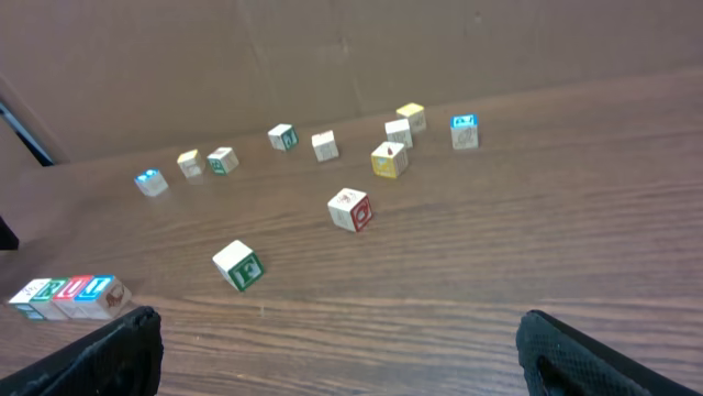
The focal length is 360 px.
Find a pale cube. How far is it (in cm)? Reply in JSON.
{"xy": [237, 263], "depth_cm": 32.0}
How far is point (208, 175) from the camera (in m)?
0.563
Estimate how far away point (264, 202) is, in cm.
45.1
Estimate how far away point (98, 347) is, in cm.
7.0
